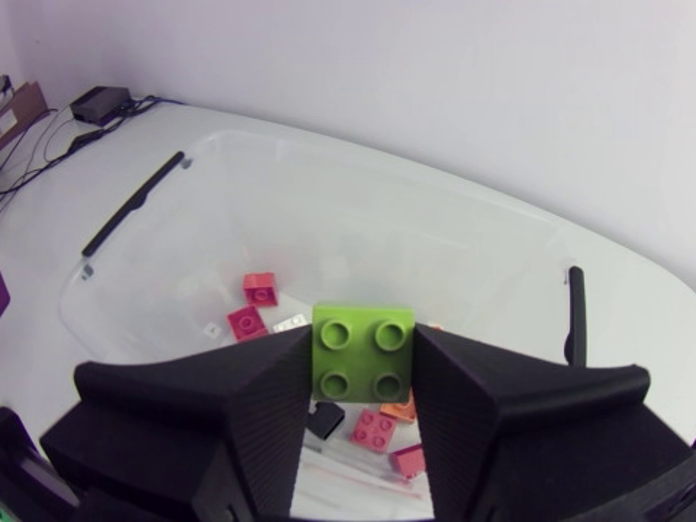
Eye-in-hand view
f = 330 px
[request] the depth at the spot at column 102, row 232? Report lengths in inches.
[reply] roughly 6.5 in
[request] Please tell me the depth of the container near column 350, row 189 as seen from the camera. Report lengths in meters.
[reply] roughly 0.225 m
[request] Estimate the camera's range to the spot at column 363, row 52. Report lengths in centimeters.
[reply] roughly 41.3 cm
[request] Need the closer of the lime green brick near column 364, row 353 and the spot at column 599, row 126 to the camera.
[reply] the lime green brick near column 364, row 353
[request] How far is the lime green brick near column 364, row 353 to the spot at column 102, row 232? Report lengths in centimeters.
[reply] roughly 18.1 cm
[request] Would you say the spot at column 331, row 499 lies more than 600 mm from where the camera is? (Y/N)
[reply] N
